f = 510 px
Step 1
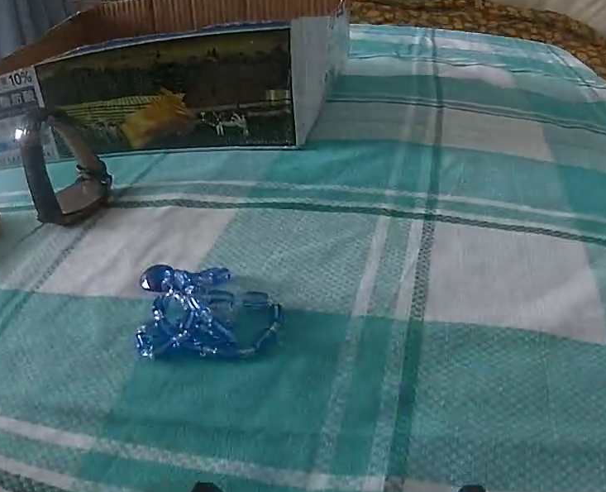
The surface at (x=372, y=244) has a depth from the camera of 9.1 inches.
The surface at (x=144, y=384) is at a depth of 6.6 inches.
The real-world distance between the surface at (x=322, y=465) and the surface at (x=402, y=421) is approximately 1.2 inches.
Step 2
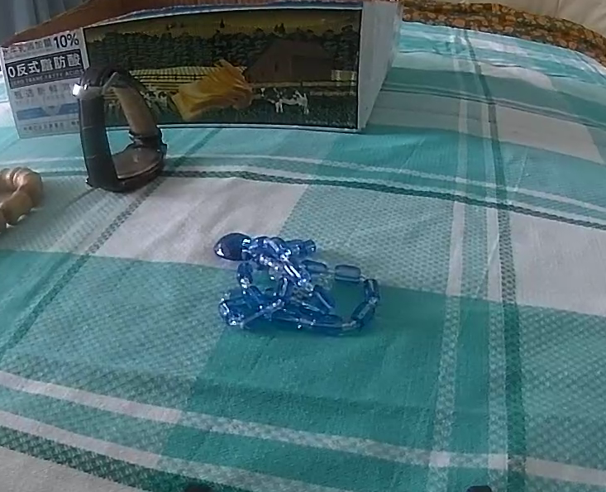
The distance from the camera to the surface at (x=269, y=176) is 10.5 inches.
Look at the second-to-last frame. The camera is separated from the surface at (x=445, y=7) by 78.4 inches.
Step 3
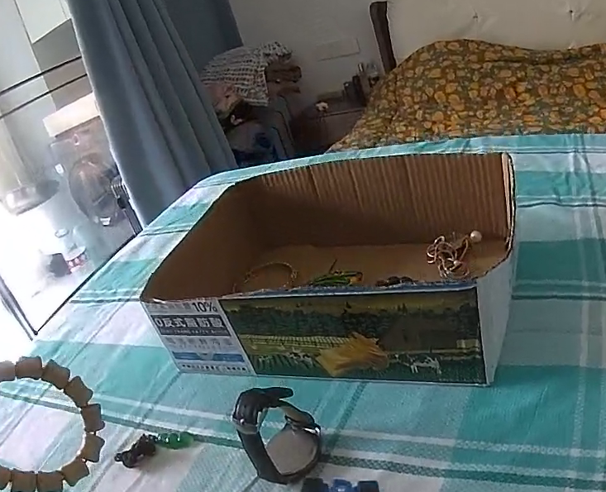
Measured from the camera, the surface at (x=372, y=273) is 19.0 inches away.
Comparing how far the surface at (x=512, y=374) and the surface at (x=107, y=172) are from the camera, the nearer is the surface at (x=512, y=374).
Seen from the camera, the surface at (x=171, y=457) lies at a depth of 13.6 inches.
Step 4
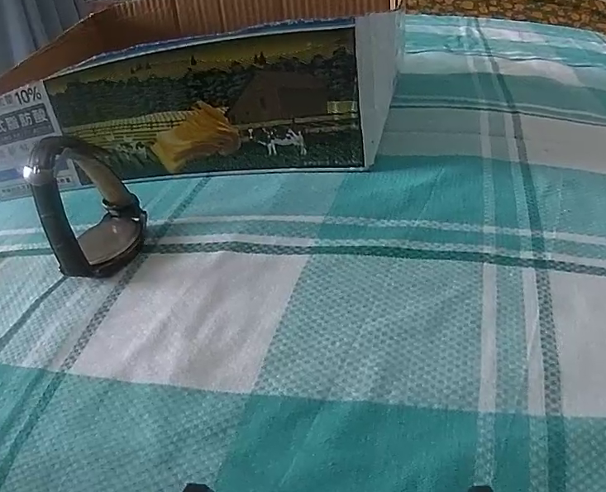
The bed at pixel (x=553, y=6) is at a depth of 70.9 inches.
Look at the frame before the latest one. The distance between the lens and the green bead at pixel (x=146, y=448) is 14.0 inches.
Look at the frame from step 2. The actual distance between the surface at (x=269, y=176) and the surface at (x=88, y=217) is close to 3.7 inches.
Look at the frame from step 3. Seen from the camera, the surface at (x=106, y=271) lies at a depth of 28.2 inches.
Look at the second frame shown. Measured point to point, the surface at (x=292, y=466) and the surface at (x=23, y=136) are 14.2 inches apart.
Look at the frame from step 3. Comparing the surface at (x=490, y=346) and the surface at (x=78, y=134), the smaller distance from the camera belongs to the surface at (x=490, y=346).
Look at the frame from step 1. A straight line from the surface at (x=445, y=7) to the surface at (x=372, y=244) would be 84.0 inches long.
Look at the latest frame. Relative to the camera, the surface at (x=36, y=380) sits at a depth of 7.0 inches.
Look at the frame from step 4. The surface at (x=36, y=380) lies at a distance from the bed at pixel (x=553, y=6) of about 89.3 inches.
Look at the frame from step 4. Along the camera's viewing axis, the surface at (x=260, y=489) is 5.1 inches out.
